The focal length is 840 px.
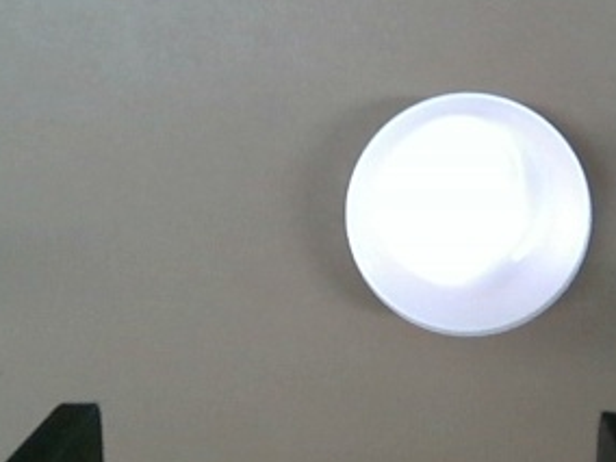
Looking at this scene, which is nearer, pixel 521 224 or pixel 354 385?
pixel 521 224

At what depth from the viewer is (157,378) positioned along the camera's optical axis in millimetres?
494

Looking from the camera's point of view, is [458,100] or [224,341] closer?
[458,100]

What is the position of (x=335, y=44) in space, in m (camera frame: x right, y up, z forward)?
(0.015, 0.100, 0.445)

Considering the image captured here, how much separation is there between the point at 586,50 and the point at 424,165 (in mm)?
107

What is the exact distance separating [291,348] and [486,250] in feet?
0.40

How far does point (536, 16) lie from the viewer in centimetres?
42.8

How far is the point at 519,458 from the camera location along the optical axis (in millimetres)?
477

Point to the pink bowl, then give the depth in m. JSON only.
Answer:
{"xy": [469, 215], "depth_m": 0.452}

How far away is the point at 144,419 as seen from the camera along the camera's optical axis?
0.50m

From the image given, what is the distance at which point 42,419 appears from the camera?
19.98 inches

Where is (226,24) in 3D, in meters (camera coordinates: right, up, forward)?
(-0.043, 0.111, 0.450)

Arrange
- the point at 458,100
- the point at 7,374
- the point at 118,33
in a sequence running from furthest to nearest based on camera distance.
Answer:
1. the point at 7,374
2. the point at 118,33
3. the point at 458,100

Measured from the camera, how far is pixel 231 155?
46.4 cm

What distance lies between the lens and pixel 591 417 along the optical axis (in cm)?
46.8

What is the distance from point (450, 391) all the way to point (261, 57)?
0.695ft

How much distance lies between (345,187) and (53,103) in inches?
6.53

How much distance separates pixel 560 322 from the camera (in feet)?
1.51
